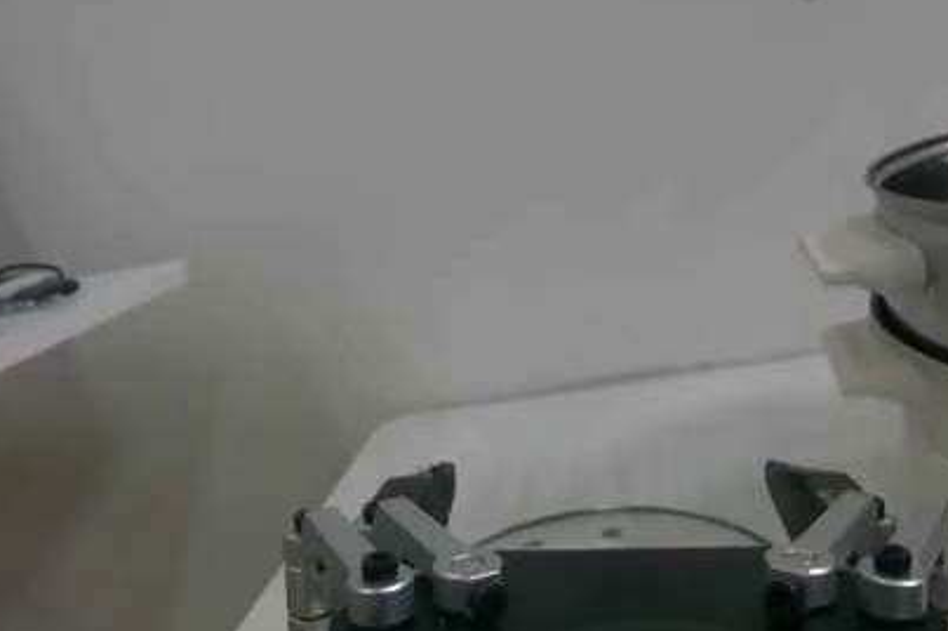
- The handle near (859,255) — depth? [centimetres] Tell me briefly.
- The handle near (859,255) has a depth from the camera of 35.9 cm.
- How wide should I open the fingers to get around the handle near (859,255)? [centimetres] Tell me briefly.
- Edge to edge, the handle near (859,255) spans 3.9 cm.
